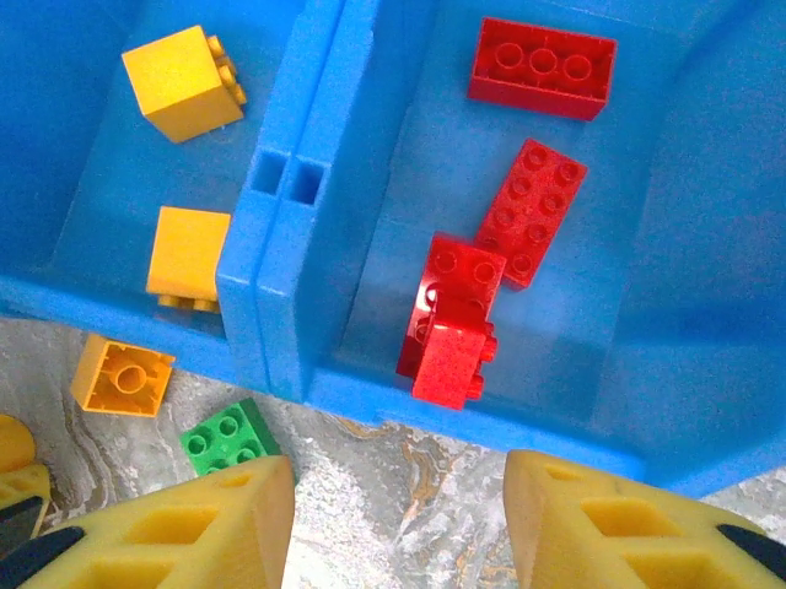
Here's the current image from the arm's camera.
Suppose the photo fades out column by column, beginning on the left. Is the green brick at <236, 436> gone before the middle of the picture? Yes.
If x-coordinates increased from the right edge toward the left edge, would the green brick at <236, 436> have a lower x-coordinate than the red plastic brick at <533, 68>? No.
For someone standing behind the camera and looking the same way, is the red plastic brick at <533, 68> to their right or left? Right.
